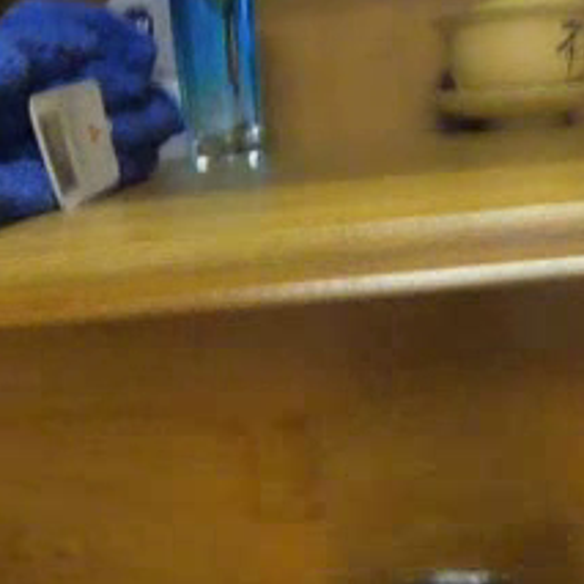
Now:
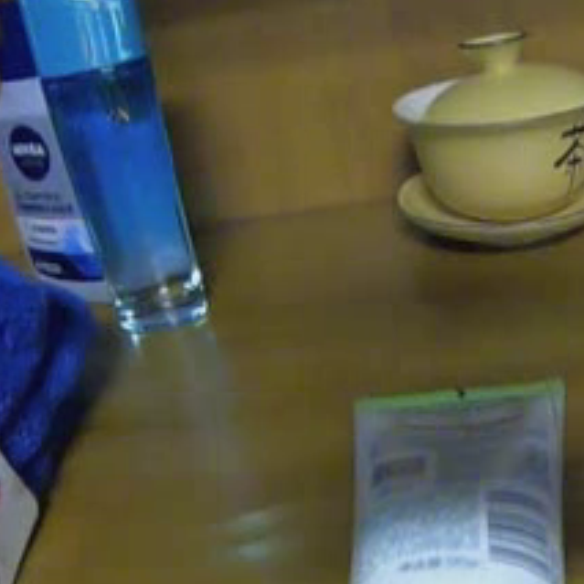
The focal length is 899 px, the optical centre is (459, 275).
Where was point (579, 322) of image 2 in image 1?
[572, 135]
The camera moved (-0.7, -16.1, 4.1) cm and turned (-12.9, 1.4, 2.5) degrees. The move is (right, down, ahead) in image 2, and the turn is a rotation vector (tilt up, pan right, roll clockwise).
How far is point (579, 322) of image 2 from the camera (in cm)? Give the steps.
Same point in image 1: (572, 135)
Lens distortion: too large to triangulate
Depth by eye: about 29.0 cm
